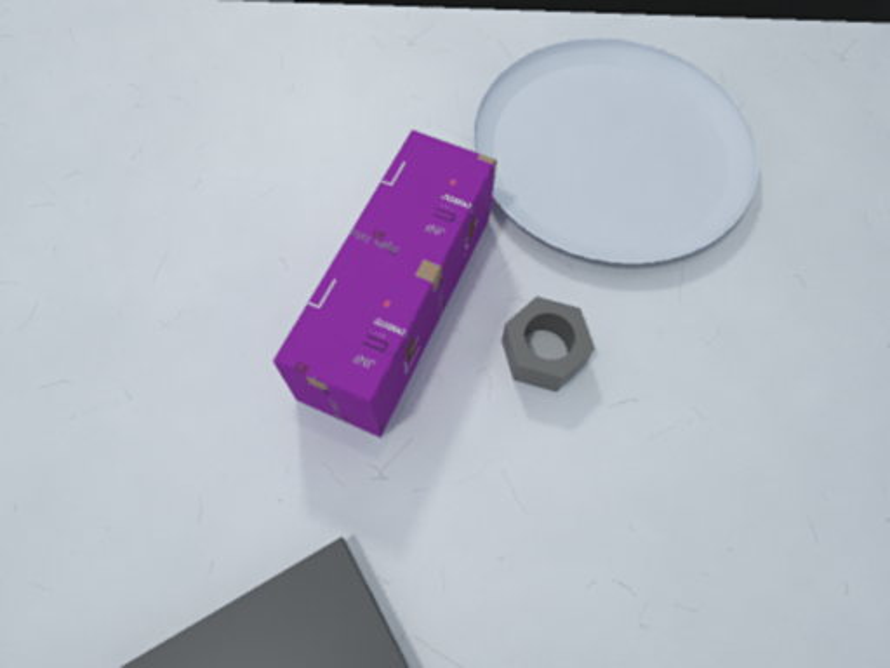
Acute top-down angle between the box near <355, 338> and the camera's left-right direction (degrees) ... 66 deg
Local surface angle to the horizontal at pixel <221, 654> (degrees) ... 0 deg
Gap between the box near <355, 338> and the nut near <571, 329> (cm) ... 2.8 centimetres
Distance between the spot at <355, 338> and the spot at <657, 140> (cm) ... 19.2 centimetres
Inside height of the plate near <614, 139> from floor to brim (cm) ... 0.7 centimetres
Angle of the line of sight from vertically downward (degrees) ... 25 deg
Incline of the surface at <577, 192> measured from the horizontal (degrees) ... 0 deg
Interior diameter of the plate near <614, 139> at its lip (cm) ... 13.5 centimetres
